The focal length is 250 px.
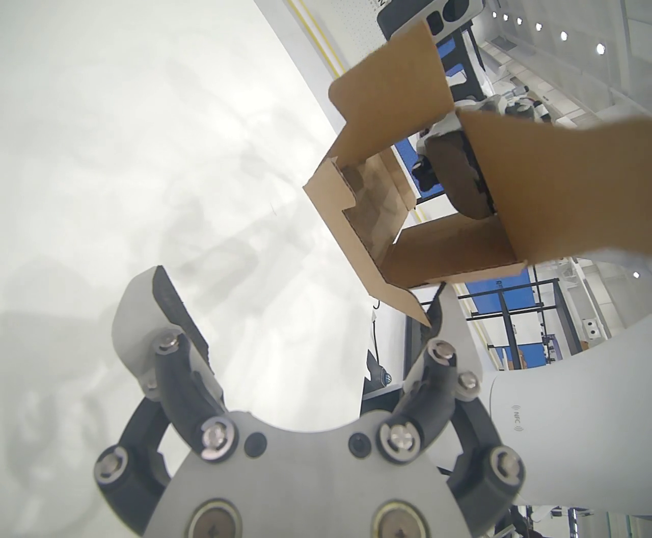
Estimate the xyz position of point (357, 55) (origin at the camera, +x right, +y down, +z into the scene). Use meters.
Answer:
(0.437, -2.081, 2.226)

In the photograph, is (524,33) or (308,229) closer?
(308,229)

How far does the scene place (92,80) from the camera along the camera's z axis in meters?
0.186

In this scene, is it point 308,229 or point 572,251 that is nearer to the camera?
point 572,251

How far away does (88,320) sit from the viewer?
0.156 meters

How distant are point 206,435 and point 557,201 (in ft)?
0.385

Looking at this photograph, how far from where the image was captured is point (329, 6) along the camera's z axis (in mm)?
2038

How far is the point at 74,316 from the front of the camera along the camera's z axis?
0.150 meters

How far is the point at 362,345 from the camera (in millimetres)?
444

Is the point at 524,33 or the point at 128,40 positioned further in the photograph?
the point at 524,33

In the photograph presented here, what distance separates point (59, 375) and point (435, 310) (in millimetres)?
216

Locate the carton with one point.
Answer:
(387,214)

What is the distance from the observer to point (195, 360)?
7.4 cm

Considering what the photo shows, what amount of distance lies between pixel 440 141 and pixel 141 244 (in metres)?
0.224

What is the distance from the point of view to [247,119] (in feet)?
1.081

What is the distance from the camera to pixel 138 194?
0.200 m

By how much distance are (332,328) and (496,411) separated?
0.302m

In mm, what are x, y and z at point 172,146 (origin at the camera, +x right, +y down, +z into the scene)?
(-136, -125, 233)
